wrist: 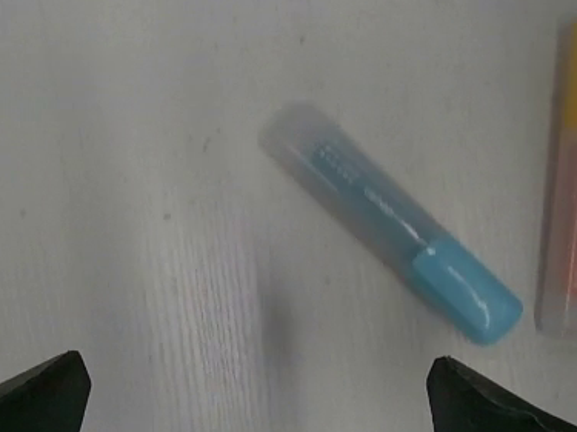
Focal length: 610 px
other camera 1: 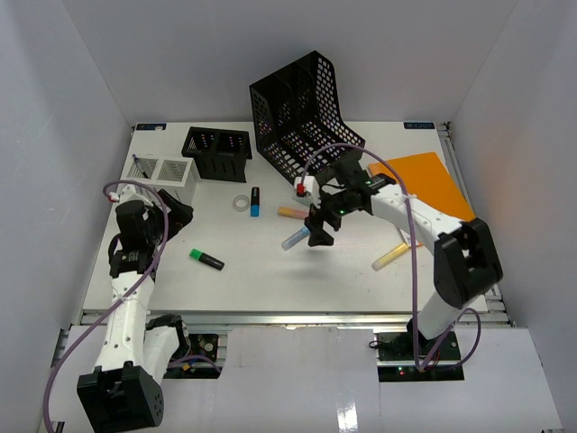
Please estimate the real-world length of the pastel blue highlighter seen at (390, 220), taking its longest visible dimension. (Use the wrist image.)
12.2 cm
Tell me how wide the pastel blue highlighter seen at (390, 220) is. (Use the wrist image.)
2.4 cm
